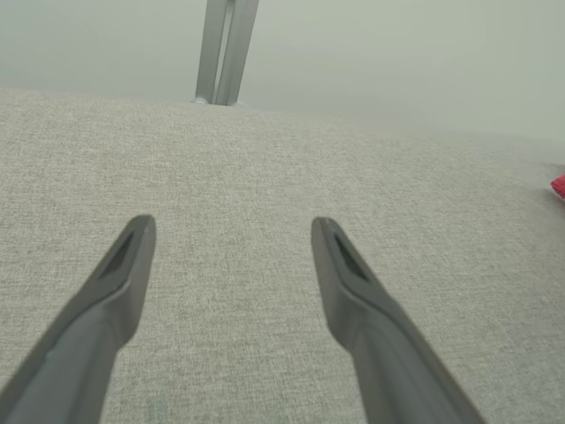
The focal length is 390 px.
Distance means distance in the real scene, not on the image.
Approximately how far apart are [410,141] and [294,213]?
0.22m

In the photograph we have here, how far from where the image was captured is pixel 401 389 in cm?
6.6

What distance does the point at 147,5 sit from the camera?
0.56 meters

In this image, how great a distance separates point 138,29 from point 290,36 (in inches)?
9.77

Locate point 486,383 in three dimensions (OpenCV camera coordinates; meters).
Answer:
(0.097, 0.082, 0.201)

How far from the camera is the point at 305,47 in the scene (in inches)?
26.35

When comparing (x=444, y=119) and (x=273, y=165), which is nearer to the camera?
(x=273, y=165)

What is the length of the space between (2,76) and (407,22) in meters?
0.68

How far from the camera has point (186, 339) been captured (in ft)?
0.55

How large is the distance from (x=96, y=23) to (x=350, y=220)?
1.702 feet

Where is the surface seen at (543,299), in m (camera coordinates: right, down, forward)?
(0.160, 0.054, 0.263)

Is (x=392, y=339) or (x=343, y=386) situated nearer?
(x=392, y=339)

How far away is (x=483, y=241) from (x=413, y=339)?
250mm

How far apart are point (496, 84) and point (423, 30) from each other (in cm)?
23.3

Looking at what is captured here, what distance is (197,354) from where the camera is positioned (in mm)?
165

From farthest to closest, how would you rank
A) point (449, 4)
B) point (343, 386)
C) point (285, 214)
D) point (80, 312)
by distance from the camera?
1. point (449, 4)
2. point (285, 214)
3. point (343, 386)
4. point (80, 312)

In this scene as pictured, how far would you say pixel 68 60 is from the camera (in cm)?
56.7

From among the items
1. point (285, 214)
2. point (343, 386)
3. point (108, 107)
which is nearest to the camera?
point (343, 386)

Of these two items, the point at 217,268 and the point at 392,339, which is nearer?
the point at 392,339

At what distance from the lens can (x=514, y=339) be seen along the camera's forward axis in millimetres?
229

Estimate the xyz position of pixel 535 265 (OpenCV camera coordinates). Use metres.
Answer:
(0.169, 0.036, 0.288)

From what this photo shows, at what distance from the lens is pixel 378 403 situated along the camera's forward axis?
69 millimetres

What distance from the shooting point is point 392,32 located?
70.0 centimetres
